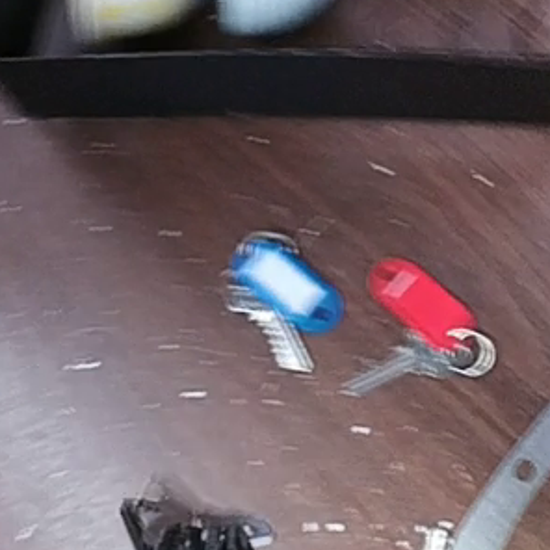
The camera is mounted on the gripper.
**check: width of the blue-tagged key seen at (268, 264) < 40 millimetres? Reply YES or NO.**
YES

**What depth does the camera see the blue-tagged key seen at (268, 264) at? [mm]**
269 millimetres

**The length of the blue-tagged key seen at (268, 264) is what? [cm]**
5.4 centimetres

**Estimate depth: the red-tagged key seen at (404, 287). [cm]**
25.7 centimetres

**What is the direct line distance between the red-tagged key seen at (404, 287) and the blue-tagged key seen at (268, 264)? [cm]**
5.9 centimetres

